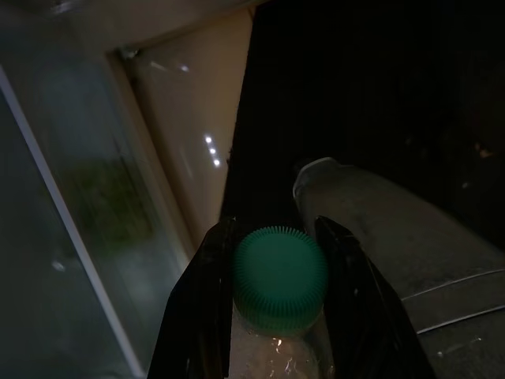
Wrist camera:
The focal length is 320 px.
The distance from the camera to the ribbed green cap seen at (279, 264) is 3 in.
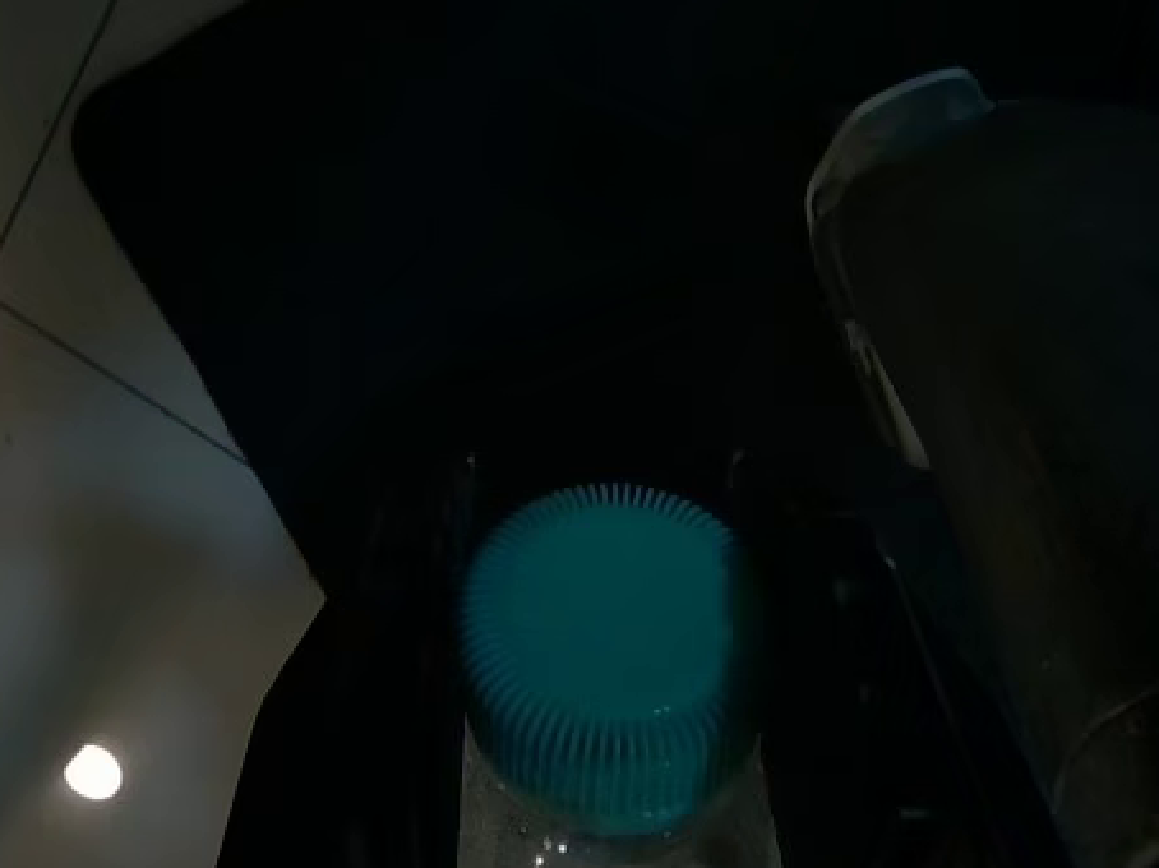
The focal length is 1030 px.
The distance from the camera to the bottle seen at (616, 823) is 3 in.
